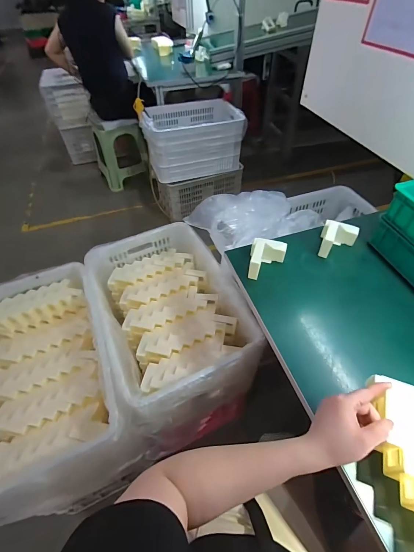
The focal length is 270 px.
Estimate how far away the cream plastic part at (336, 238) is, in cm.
65.9
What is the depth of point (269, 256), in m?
0.594
